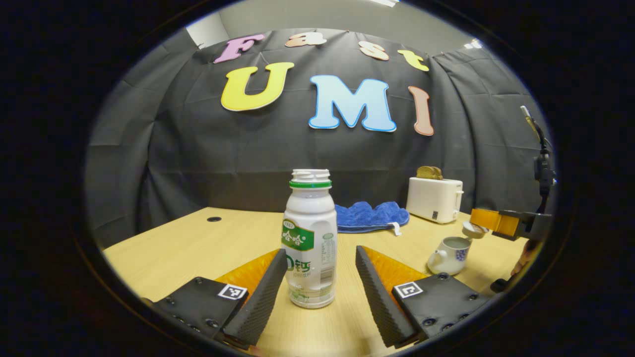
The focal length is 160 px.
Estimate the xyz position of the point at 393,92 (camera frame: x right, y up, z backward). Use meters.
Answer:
(0.366, 0.495, -0.607)

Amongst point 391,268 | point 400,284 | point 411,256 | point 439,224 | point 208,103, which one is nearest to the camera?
point 400,284

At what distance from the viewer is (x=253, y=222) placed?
502 mm

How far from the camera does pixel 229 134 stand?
0.600 m

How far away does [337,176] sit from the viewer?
627 mm

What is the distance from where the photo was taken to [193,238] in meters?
0.315

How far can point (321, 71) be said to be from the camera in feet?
1.949

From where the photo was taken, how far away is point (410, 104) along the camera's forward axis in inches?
24.13

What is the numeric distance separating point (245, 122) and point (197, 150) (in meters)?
0.299

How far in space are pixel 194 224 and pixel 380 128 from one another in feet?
2.789

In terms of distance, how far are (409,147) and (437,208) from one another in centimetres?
34.5

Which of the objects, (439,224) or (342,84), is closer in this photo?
(439,224)

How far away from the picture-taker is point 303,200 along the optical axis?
0.135 m

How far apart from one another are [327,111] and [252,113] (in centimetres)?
32.9

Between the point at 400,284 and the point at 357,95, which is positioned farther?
the point at 357,95

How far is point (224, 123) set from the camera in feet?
1.948

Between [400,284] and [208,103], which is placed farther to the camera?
[208,103]

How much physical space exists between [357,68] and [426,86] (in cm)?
43.7

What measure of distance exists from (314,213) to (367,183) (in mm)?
543

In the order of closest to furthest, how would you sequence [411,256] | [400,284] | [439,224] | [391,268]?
1. [400,284]
2. [391,268]
3. [411,256]
4. [439,224]

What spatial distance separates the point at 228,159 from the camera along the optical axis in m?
0.608

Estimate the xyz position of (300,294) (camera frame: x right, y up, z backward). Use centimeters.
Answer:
(-2.2, -14.9, -13.7)

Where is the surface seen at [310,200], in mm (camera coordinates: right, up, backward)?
(-8, -19, -134)
